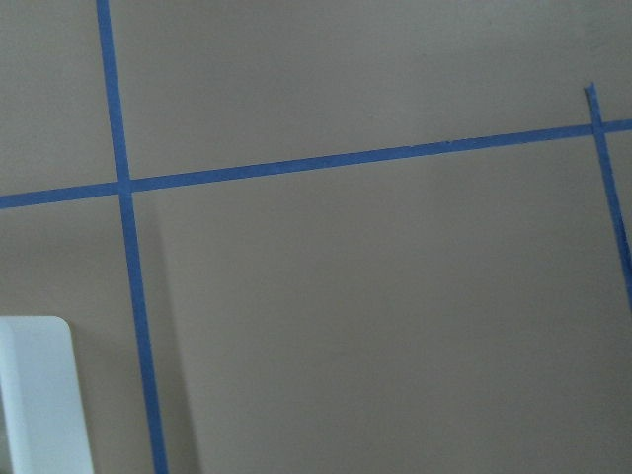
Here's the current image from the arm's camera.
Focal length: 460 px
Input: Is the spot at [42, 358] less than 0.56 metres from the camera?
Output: Yes
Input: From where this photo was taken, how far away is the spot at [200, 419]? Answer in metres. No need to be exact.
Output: 0.35 metres from the camera.
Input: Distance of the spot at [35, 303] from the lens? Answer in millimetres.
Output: Maybe 349 millimetres.
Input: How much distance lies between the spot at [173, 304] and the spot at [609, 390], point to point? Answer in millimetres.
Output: Looks like 360 millimetres.
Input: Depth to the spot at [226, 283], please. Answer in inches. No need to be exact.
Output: 14 inches from the camera.
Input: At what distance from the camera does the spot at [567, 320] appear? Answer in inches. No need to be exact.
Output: Approximately 15 inches.
